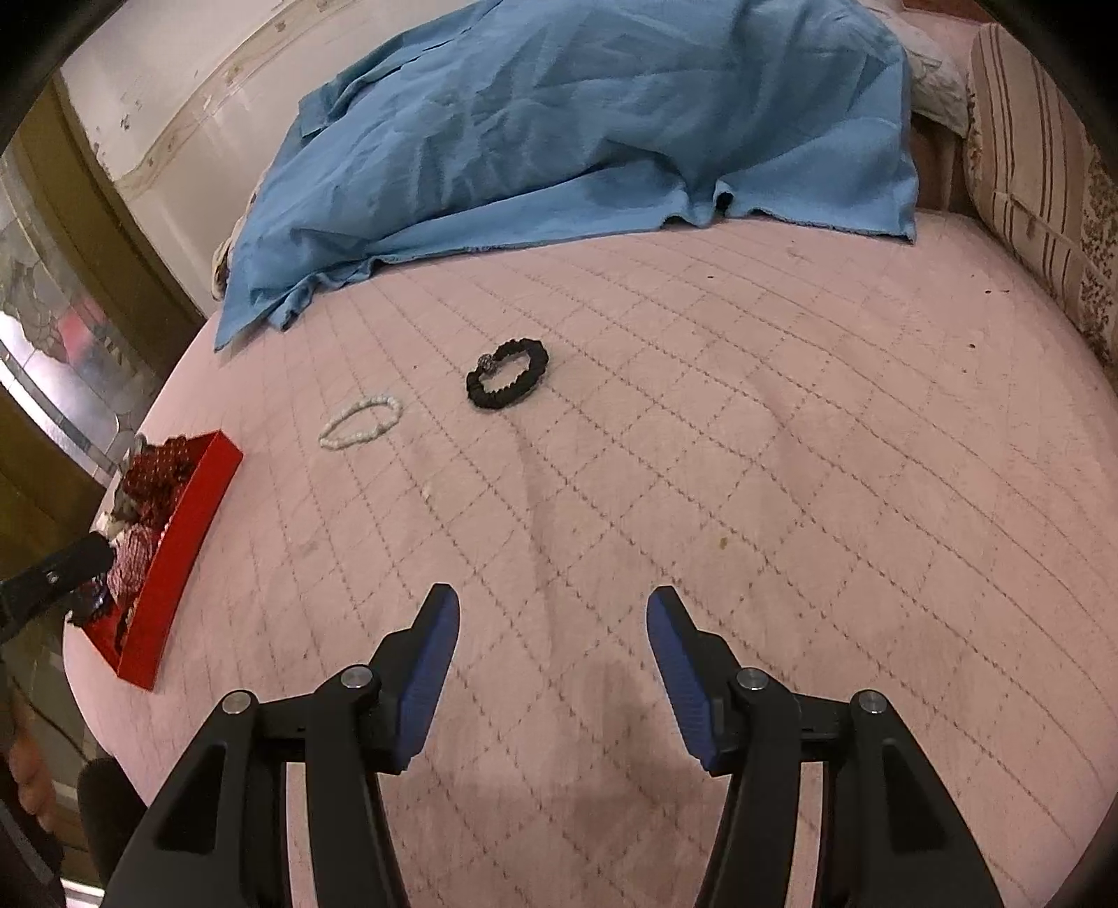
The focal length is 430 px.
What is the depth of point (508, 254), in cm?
38.7
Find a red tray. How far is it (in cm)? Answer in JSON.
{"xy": [215, 455], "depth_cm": 29.0}
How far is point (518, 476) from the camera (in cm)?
22.7
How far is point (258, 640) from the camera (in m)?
0.207
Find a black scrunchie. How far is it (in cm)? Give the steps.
Position in the image: (506, 395)
Edge pixels: (469, 396), (545, 350)
Span in the image = √((545 − 469)² + (396 − 350)²) = 89 px
True span ≈ 5.8 cm
Distance = focal length × true span / span in the image = 430 × 5.8 / 89 = 28.0 cm
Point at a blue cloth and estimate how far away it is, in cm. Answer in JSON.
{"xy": [502, 121], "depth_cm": 32.7}
